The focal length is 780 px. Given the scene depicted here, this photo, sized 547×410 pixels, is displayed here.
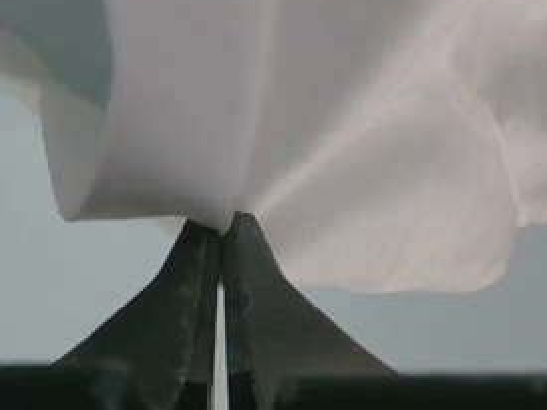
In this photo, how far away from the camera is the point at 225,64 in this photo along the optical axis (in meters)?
0.190

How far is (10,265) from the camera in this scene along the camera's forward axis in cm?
23.4

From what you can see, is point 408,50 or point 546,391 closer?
point 546,391

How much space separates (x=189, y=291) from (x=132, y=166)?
5.8 cm

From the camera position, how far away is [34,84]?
203 mm

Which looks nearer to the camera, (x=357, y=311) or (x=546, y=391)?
(x=546, y=391)

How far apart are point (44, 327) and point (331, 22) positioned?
0.137 metres

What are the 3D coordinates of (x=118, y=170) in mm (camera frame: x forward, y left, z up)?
(153, 31, 7)

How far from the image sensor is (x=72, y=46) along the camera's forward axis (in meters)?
0.200

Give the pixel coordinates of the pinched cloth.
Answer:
(245,192)

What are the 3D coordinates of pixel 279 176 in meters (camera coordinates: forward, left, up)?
(0.197, -0.001, 0.007)

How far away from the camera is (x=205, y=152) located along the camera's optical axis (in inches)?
6.76

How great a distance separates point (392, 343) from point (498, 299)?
51mm

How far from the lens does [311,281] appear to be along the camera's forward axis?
0.233 meters

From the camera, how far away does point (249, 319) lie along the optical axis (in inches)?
3.67

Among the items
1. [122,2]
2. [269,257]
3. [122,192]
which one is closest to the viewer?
[269,257]

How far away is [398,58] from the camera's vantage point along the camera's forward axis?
206mm

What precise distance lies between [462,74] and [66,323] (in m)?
0.152
